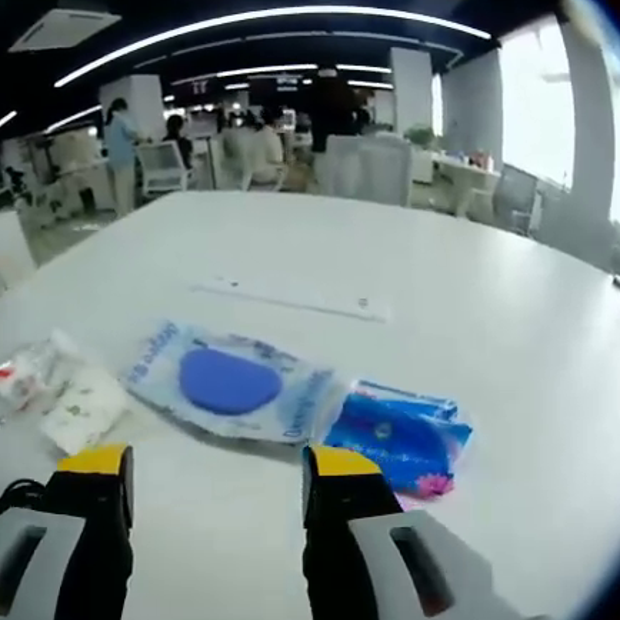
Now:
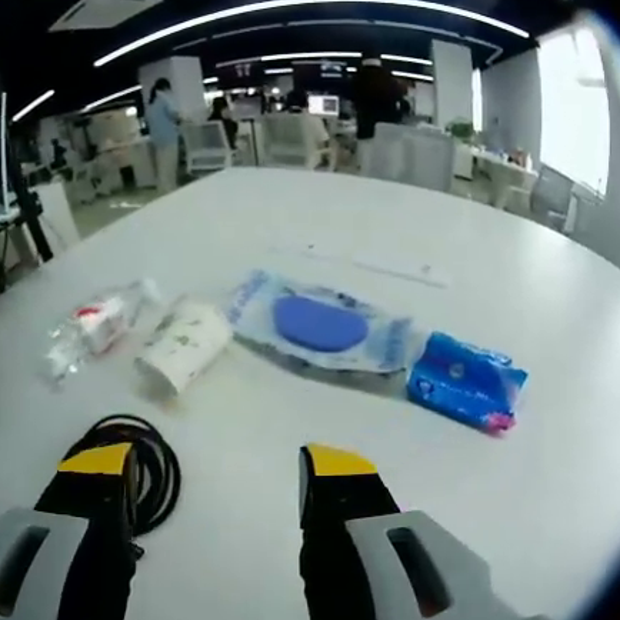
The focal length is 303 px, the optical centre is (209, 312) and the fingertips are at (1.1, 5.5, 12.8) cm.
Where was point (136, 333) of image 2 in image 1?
[49, 392]
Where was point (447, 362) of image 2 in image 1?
[371, 421]
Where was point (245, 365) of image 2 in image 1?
[146, 428]
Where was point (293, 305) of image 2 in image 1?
[201, 360]
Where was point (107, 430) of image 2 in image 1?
[18, 492]
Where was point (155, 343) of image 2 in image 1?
[50, 412]
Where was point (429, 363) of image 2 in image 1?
[348, 424]
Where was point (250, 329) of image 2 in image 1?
[153, 389]
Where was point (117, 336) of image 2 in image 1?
[31, 396]
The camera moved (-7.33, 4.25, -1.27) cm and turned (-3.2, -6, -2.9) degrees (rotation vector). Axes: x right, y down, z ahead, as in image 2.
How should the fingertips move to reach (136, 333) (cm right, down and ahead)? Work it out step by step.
Match in image 1: (49, 392)
Lens distortion: too large to triangulate
Estimated depth ≈ 36.8 cm
Right of the camera ≈ -9.1 cm
Down from the camera ≈ 2.6 cm
From the fingertips = (right, down, depth) - fingertips = (-9.1, 2.6, 36.8) - (1.1, 5.5, 12.8) = (-10.2, -2.9, 24.0) cm
Between the fingers? no
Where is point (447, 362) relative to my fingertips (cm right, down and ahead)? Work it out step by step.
Match in image 1: (371, 421)
Lens distortion: too large to triangulate
Estimated depth ≈ 22.4 cm
Right of the camera ≈ 23.1 cm
Down from the camera ≈ 4.8 cm
From the fingertips = (right, down, depth) - fingertips = (23.1, 4.8, 22.4) - (1.1, 5.5, 12.8) = (22.0, -0.7, 9.6) cm
Between the fingers? no
